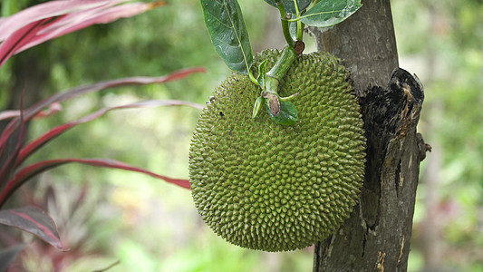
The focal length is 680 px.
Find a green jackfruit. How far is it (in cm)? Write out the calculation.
Pixel: (280, 158)
Edges: (226, 238), (342, 65)
Apparent size = √((342 − 226)² + (238 − 65)²) = 208 px
Actual size ≈ 25.4 cm
Distance = focal length × actual size / apparent size = 680 × 25.4 / 208 = 83.0 cm
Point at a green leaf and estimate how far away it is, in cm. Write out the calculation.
Pixel: (284, 113)
Edges: (268, 114), (296, 112)
Apparent size = √((296 − 268)² + (114 − 112)²) = 28 px
Actual size ≈ 3.3 cm
Distance = focal length × actual size / apparent size = 680 × 3.3 / 28 = 80.1 cm
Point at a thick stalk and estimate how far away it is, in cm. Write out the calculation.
Pixel: (276, 79)
Edges: (270, 111), (289, 45)
Apparent size = √((289 − 270)² + (111 − 45)²) = 69 px
Actual size ≈ 8.4 cm
Distance = focal length × actual size / apparent size = 680 × 8.4 / 69 = 82.8 cm
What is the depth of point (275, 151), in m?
0.821
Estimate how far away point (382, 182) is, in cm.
85.7
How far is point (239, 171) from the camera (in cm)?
82.7
